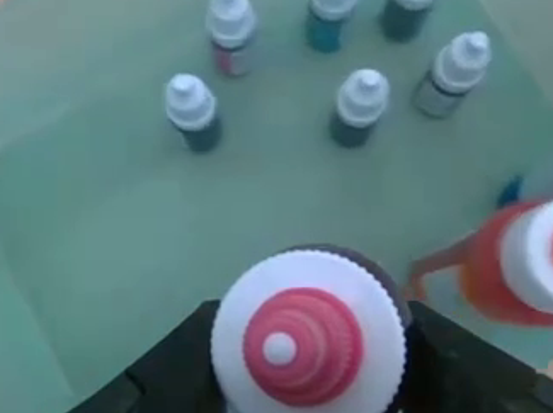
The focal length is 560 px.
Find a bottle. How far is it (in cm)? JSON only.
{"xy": [458, 70], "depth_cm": 20.6}
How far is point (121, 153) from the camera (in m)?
0.24
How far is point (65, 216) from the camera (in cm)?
23.7
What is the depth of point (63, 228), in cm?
23.6
